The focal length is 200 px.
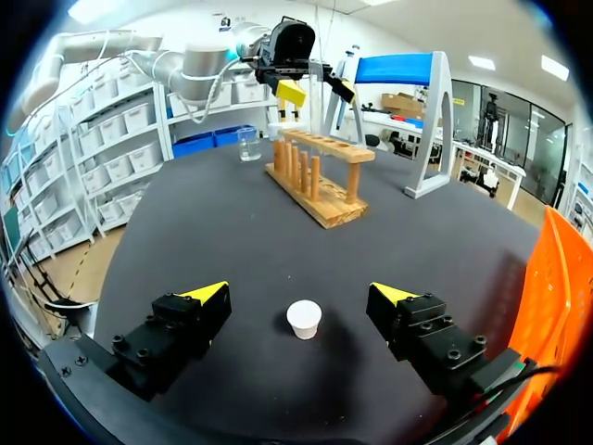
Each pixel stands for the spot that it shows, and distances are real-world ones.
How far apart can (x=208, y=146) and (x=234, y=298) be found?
179.8cm

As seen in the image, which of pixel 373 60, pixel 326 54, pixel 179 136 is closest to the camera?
pixel 373 60

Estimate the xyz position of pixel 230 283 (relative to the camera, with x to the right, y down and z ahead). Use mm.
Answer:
(-65, 61, 164)

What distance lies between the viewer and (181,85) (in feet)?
0.974

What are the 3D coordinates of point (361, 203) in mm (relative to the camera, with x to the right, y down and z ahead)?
(81, -17, 251)

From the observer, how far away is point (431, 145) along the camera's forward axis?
24.9cm

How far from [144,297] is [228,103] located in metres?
1.825

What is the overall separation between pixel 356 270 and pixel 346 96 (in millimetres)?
246

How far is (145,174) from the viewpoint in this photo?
143.9 cm

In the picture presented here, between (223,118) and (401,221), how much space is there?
239.1cm

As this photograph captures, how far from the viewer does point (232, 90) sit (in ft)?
4.835

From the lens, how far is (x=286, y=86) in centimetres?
20.0

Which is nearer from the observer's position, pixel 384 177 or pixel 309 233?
pixel 309 233

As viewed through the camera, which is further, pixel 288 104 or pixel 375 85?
pixel 375 85

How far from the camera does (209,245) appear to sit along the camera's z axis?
0.210 metres

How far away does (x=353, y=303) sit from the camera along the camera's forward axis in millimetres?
143

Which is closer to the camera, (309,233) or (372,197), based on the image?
(309,233)

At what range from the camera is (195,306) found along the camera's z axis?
66 mm

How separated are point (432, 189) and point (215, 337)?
0.395m

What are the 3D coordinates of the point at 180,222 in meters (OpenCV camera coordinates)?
(-0.180, 0.010, 0.253)

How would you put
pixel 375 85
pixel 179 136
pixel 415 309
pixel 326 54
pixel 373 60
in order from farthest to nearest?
1. pixel 375 85
2. pixel 326 54
3. pixel 179 136
4. pixel 373 60
5. pixel 415 309

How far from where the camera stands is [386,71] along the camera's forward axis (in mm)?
288

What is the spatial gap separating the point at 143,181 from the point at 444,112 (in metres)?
2.472
